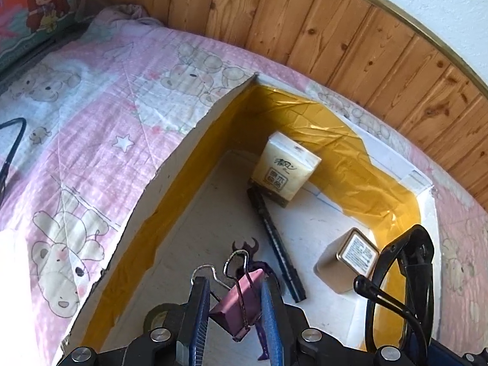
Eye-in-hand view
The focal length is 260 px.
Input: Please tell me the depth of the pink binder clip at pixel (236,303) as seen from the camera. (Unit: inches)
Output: 4.8 in, roughly.
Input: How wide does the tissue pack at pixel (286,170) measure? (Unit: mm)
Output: 53 mm wide.
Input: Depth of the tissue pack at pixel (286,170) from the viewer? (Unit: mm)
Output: It's roughly 259 mm from the lens.
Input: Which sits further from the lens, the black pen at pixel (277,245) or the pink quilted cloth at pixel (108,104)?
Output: It's the pink quilted cloth.
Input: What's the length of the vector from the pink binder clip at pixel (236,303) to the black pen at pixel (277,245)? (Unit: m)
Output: Estimated: 0.152 m.
